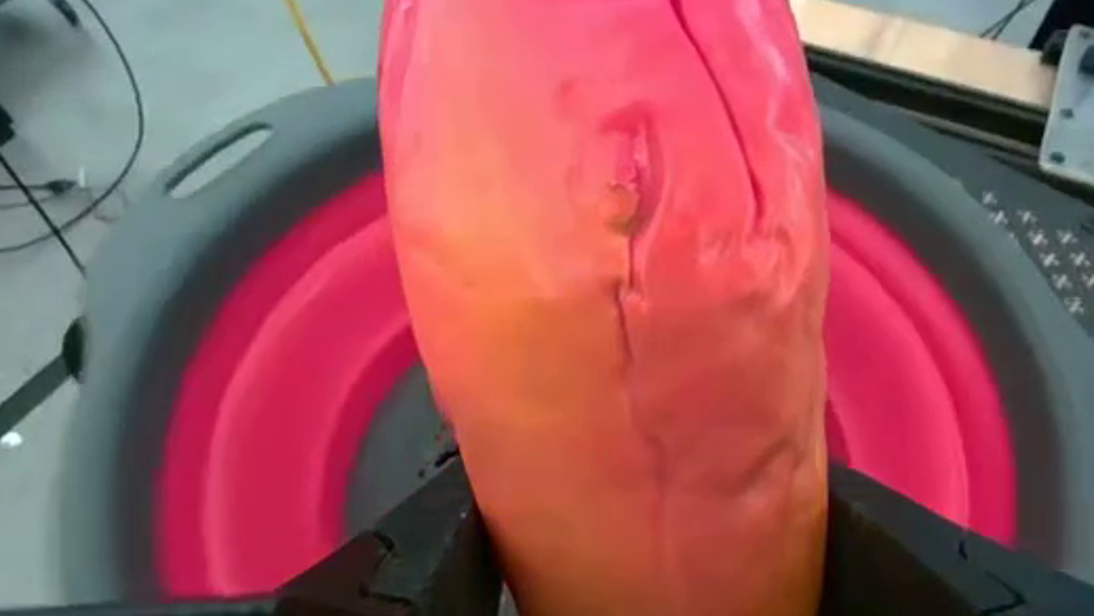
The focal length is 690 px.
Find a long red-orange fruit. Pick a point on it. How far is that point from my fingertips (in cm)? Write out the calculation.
Where the fingertips would meet: at (646, 468), depth: about 11.0 cm
Long red-orange fruit: at (603, 138), depth: about 6.6 cm
Forward = object depth - fingertip depth = 6.6 - 11.0 = -4.4 cm
Right of the fingertips: about -0.8 cm
Down from the fingertips: about -4.0 cm
Straight-line distance = sqrt(forward^2 + right^2 + down^2) = sqrt((-4.4)^2 + (-0.8)^2 + (-4.0)^2) = 6.0 cm
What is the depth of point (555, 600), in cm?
8.5
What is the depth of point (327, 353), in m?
0.175
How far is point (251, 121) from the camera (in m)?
0.179
